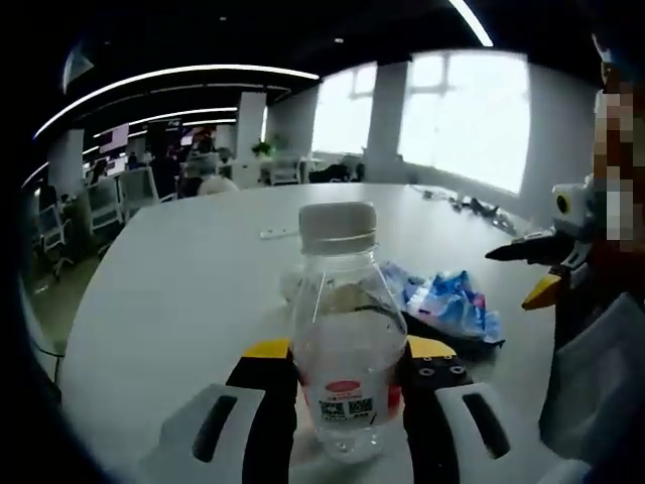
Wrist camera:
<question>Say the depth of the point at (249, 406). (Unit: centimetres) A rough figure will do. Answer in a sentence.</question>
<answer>Measured from the camera, the point at (249, 406) is 5 centimetres away.</answer>
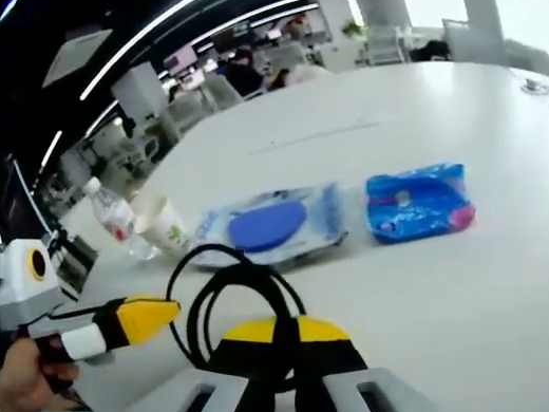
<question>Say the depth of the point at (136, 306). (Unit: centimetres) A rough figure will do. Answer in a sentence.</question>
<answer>Measured from the camera, the point at (136, 306) is 12 centimetres away.</answer>
